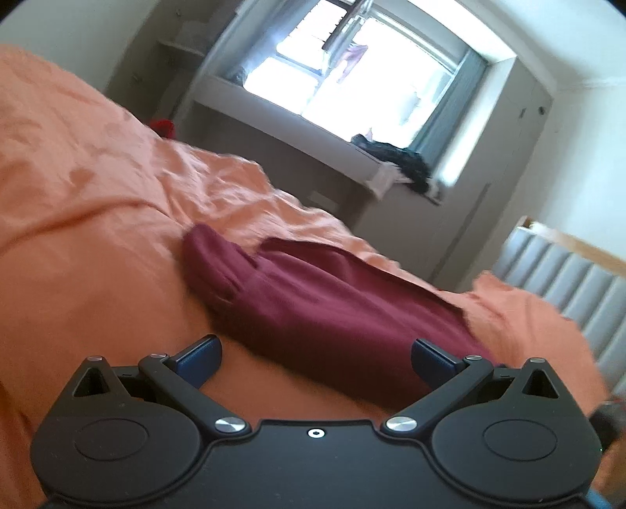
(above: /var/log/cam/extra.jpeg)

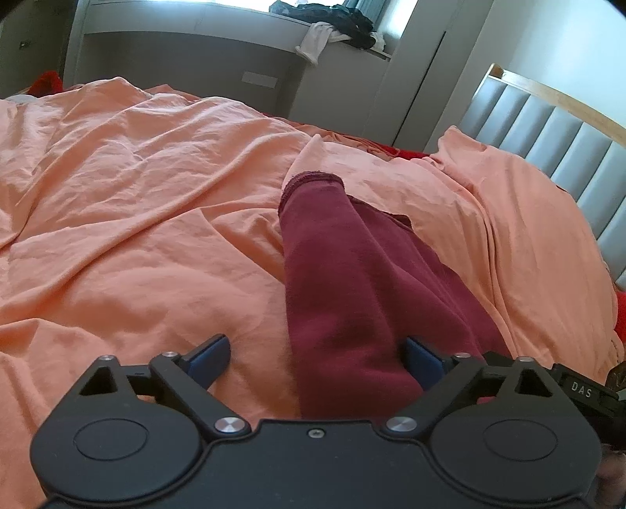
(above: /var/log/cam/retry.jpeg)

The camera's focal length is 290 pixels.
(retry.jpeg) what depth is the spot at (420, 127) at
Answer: Around 178.4 cm.
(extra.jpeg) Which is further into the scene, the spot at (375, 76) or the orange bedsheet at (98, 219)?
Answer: Probably the spot at (375, 76).
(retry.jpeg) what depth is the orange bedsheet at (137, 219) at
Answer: Somewhere near 23.3 cm.
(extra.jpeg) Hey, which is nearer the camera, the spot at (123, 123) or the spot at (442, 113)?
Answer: The spot at (123, 123) is closest.
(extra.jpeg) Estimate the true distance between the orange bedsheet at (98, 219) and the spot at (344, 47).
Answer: Roughly 269.5 cm in a straight line.
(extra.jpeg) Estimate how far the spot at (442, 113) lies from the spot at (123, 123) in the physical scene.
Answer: Roughly 242.5 cm in a straight line.
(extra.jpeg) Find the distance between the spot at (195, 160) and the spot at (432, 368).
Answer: The distance is about 71.4 cm.
